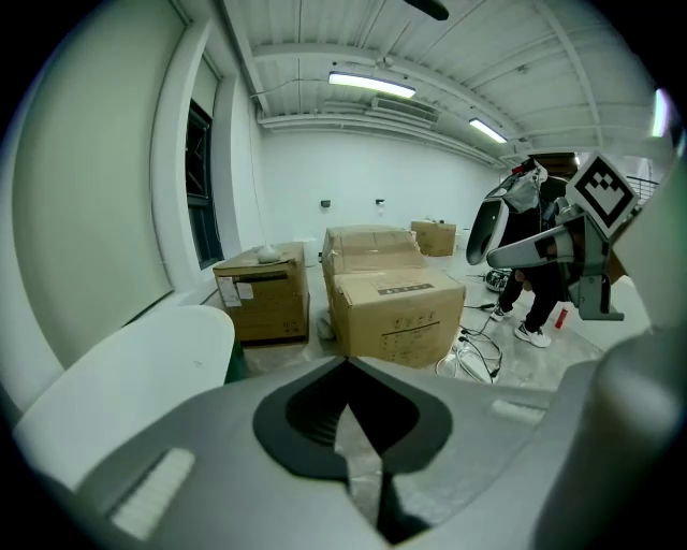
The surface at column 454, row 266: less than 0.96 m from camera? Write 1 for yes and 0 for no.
0

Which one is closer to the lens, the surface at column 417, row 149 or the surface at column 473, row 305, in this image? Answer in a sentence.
The nearer one is the surface at column 473, row 305.

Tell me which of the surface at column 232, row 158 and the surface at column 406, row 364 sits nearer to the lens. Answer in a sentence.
I'd say the surface at column 406, row 364.

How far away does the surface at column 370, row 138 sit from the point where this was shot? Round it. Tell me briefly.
Estimated at 2.5 m.

